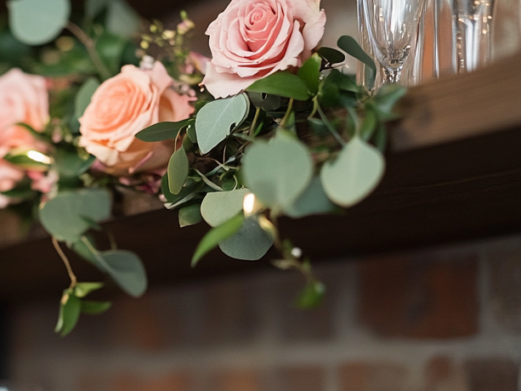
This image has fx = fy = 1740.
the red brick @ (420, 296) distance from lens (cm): 126.5
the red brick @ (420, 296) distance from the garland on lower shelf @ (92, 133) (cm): 28.3
